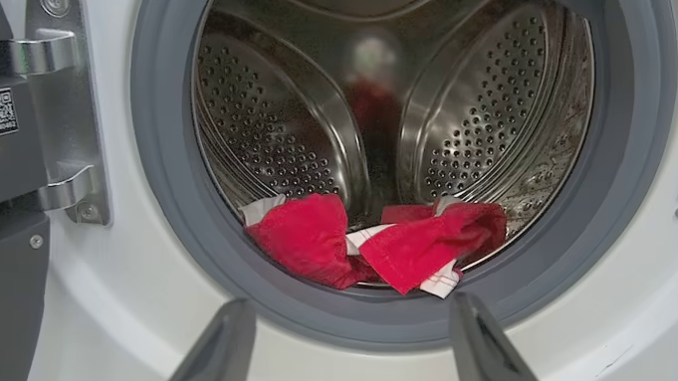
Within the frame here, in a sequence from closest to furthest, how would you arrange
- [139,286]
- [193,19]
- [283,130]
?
1. [193,19]
2. [139,286]
3. [283,130]

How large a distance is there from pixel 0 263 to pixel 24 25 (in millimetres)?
120

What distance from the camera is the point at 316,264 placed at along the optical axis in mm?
383

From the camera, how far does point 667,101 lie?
278 millimetres

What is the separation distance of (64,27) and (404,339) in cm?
28.9

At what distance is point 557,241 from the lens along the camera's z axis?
0.338 m

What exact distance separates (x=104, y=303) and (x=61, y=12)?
0.182 m

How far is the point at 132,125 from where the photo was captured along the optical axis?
28.5 cm

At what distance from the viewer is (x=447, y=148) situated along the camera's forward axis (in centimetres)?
62.2

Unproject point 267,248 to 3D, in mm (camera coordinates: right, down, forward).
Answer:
(-55, 46, 378)

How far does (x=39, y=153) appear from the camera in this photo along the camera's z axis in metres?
0.248

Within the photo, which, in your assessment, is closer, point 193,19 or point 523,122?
point 193,19

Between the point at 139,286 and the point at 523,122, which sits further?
the point at 523,122

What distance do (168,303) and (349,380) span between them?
0.488 ft

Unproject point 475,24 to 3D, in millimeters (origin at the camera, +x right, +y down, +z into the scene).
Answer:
(152, -184, 544)

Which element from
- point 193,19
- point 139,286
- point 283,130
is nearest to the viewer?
point 193,19

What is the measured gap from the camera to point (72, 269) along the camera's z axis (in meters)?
0.315

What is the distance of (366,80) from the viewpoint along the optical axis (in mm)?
577

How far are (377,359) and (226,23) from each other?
1.284ft

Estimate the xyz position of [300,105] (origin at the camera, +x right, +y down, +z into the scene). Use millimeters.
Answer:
(-46, -99, 592)

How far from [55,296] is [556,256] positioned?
33.8 centimetres

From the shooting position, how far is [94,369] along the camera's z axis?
337 mm
